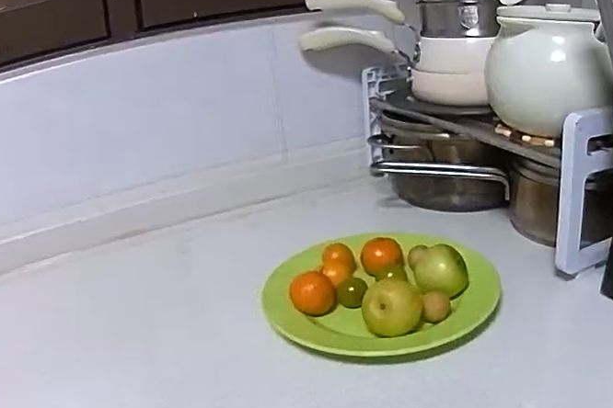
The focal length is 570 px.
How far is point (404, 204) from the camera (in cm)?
75.5
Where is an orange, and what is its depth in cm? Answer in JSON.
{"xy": [311, 291], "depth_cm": 49.7}
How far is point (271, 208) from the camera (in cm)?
76.8
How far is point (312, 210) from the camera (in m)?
0.745
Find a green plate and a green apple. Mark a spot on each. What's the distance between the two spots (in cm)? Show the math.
Green plate: pixel (337, 333), depth: about 47.5 cm
Green apple: pixel (393, 303), depth: about 45.3 cm
Offset across the image: about 5.4 cm
Depth offset = 47.5 - 45.3 = 2.2 cm
Total distance = sqrt(offset across the image^2 + depth offset^2) = sqrt(5.4^2 + 2.2^2) = 5.8 cm
